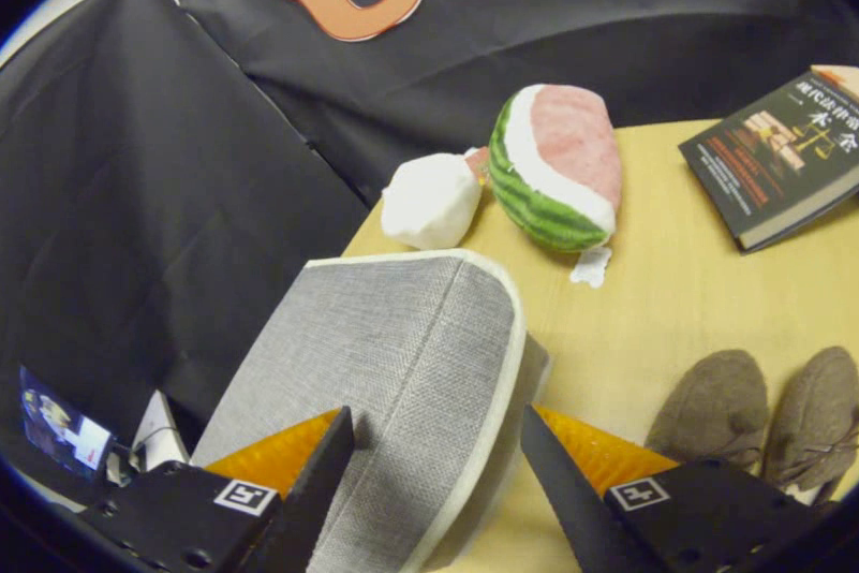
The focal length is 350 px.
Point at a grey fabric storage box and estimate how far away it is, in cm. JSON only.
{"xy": [396, 373], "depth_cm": 15.9}
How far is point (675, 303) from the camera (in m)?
0.262
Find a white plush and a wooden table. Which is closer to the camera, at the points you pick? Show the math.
White plush: at (429, 199), depth ≈ 43.5 cm
Wooden table: at (694, 297), depth ≈ 25.3 cm
Comparison: 25.3 < 43.5
Closer to the camera: wooden table
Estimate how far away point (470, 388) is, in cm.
14.9
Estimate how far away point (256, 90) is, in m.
0.770
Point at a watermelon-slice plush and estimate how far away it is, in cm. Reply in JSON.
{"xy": [560, 169], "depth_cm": 30.8}
